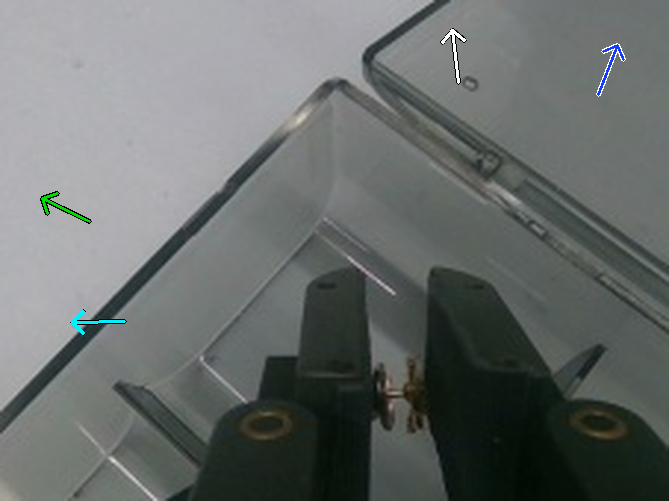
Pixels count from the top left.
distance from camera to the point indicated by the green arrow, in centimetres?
15.1
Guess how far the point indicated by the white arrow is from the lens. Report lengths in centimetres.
16.4
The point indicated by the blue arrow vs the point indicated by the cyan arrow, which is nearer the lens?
point indicated by the cyan arrow
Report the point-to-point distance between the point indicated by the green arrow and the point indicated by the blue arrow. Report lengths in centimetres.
14.5
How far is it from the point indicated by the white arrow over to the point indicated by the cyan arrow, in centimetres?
11.6
